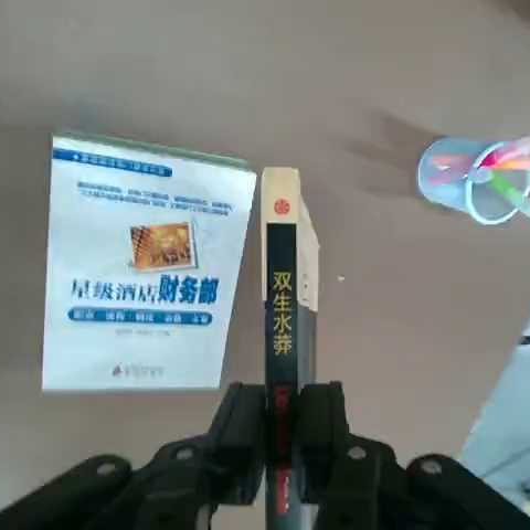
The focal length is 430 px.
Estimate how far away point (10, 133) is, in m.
0.359
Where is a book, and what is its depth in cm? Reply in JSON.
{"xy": [148, 220], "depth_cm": 38.5}
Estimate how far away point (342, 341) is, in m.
0.582
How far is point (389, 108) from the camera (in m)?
0.482
